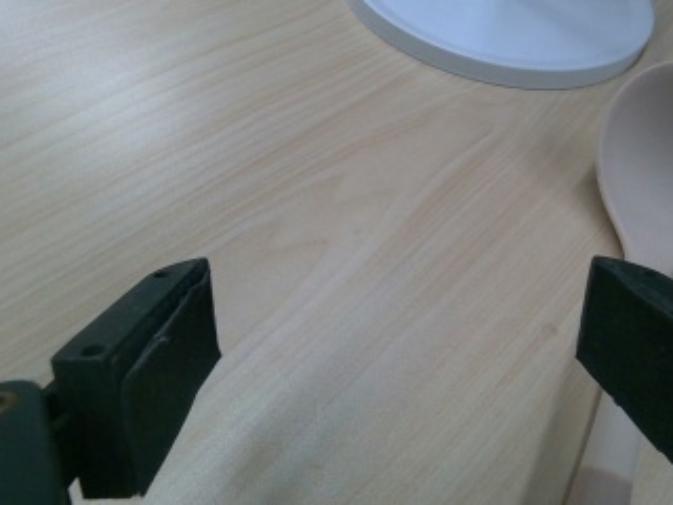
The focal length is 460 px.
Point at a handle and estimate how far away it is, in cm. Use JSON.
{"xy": [608, 466], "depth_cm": 15.0}
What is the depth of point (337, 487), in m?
0.139
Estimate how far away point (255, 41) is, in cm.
25.8
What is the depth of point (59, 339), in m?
0.156
